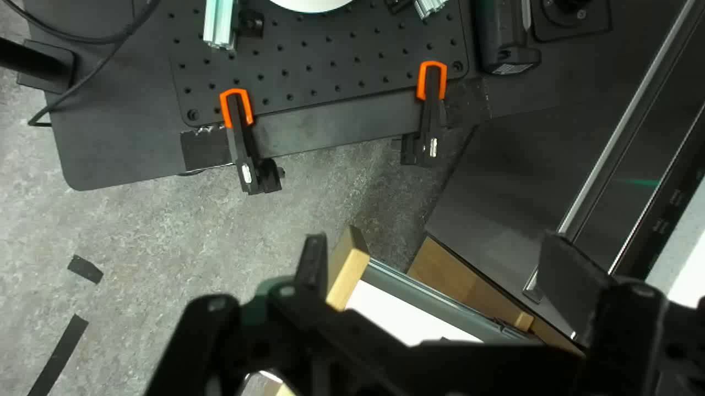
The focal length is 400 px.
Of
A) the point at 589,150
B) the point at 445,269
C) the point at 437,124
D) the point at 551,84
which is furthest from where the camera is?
the point at 445,269

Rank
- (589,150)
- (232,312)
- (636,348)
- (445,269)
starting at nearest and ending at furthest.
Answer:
1. (636,348)
2. (232,312)
3. (589,150)
4. (445,269)

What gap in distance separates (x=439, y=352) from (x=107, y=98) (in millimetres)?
465

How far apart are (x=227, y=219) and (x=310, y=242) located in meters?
1.11

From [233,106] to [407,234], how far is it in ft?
2.86

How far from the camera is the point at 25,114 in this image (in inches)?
45.67

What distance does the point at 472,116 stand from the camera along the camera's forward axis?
17.91 inches

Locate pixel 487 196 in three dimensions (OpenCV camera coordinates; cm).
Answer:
(26.5, -0.6, 80.8)

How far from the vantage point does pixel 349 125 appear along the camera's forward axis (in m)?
0.45

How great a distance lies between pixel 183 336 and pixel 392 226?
1.13m

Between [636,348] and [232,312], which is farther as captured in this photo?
[232,312]

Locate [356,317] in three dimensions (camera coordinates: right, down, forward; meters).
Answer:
(0.000, 0.028, 0.097)

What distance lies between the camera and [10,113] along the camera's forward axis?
115.8cm

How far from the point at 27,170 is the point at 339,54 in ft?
3.91

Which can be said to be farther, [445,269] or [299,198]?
[299,198]

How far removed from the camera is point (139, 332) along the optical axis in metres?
1.22

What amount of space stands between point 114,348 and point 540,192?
1.26m

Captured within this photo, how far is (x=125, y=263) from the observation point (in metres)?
1.20

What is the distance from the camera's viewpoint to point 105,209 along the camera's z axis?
1.19 metres

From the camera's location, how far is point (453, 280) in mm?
795

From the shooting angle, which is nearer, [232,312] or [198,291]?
[232,312]

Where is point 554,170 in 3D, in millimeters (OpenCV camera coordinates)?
(299, -44, 605)

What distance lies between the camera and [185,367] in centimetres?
8.7
